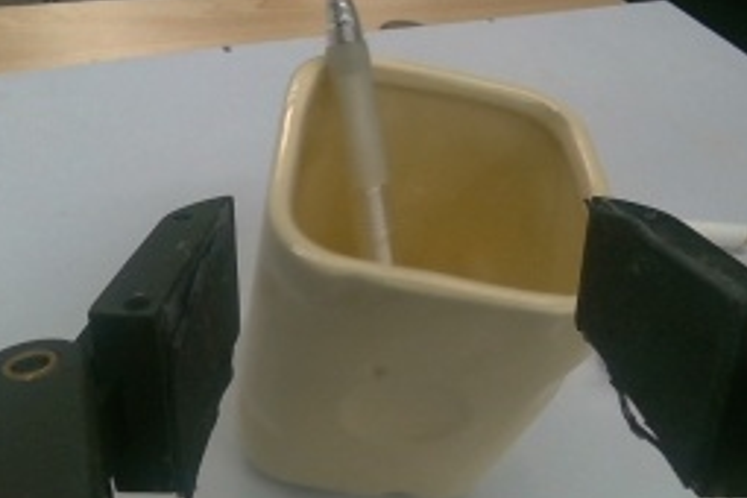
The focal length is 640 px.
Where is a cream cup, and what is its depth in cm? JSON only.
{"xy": [414, 323], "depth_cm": 13.1}
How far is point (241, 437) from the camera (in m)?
0.196
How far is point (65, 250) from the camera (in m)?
0.250
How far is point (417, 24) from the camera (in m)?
0.471
